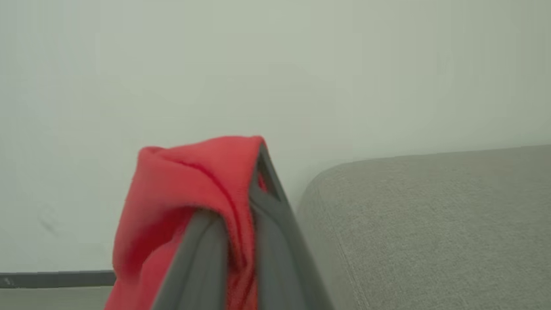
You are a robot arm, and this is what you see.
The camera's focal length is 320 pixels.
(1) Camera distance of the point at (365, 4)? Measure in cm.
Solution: 47.7 cm
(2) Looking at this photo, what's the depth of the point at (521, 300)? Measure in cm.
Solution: 28.3 cm
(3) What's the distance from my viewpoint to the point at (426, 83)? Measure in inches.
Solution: 21.3 in
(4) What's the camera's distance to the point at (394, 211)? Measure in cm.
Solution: 39.4 cm
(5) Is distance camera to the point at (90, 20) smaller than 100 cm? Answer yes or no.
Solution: yes
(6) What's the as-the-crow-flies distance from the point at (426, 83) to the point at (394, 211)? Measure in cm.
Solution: 24.8 cm
